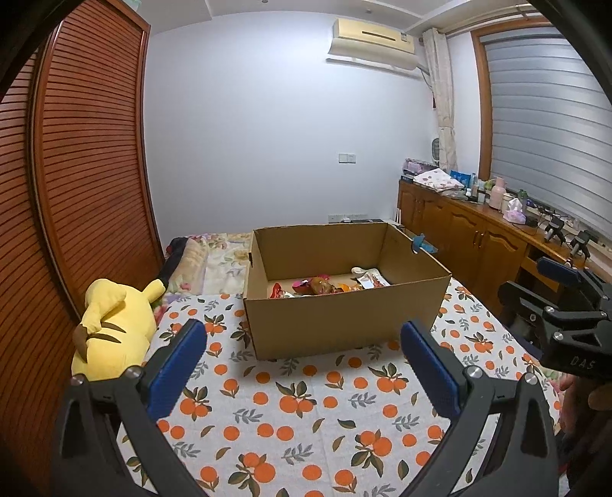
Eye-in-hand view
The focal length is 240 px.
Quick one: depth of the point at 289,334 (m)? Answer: 0.30 m.
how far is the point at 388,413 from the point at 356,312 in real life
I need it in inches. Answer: 6 in.
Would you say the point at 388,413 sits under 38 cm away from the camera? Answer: Yes.
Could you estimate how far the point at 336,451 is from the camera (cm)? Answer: 20 cm.
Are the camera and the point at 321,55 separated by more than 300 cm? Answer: No.
